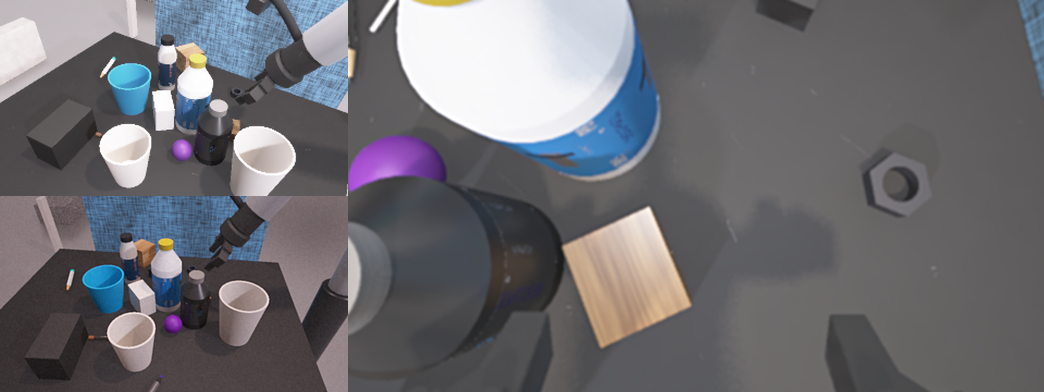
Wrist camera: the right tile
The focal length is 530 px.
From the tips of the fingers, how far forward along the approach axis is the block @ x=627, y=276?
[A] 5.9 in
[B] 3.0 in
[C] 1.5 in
[B]

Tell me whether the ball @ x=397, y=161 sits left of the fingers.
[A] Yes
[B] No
[A]

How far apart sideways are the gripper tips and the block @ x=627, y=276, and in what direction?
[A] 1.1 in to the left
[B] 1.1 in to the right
[A]

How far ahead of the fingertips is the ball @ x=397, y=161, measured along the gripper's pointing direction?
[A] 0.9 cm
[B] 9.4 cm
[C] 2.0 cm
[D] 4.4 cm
[B]

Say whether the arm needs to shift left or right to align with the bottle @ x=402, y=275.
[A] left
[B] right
[A]

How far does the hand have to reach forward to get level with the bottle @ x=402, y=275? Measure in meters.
0.008 m

